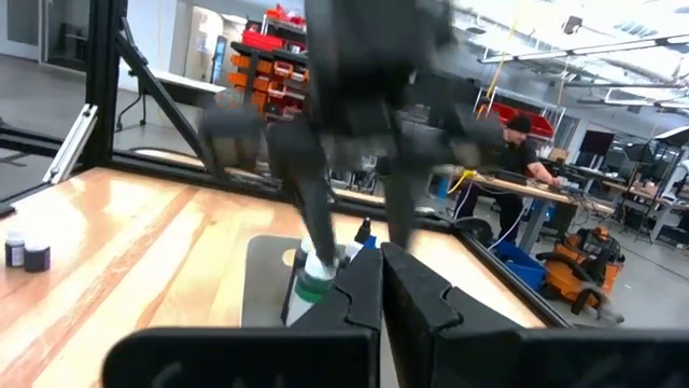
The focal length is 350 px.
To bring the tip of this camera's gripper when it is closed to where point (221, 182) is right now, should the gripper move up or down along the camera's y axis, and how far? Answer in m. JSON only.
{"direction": "up", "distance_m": 0.043}

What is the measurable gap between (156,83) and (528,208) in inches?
132.46

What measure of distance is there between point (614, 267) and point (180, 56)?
480.6cm

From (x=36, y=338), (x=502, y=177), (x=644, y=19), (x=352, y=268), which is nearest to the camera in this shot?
(x=352, y=268)

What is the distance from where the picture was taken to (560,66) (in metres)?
4.70

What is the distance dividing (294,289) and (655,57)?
5932 mm

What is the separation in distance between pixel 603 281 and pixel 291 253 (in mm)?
2923

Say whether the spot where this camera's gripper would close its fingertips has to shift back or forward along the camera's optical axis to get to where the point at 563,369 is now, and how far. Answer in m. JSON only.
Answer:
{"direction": "back", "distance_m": 0.074}

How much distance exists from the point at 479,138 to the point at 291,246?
0.729 feet

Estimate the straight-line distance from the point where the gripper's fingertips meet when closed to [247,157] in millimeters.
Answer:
105

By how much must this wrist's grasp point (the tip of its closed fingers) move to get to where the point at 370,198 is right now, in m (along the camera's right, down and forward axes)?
(0.047, -0.011, 0.716)

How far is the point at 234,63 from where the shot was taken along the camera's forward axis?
8.016 feet

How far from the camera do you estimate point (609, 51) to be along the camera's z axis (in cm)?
442.4

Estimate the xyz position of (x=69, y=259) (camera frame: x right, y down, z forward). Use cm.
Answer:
(-29.3, 6.7, 36.4)

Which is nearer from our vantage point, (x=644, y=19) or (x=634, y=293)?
(x=634, y=293)

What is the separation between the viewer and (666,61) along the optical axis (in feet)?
14.22

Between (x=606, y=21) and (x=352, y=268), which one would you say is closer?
(x=352, y=268)

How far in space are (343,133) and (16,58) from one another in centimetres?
551.1

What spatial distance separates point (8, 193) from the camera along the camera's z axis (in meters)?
0.46

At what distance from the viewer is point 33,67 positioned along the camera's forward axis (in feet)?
13.07

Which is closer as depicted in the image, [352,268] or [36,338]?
[352,268]

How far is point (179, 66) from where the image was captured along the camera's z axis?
4185 millimetres

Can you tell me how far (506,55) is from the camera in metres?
4.71

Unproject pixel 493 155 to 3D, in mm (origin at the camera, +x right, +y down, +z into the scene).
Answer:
(91, -25, 215)

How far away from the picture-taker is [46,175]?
52.0 cm

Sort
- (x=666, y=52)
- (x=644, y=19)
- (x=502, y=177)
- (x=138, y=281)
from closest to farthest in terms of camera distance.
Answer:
1. (x=138, y=281)
2. (x=502, y=177)
3. (x=644, y=19)
4. (x=666, y=52)

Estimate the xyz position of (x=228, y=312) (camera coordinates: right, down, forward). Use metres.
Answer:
(-0.119, 0.118, 0.351)
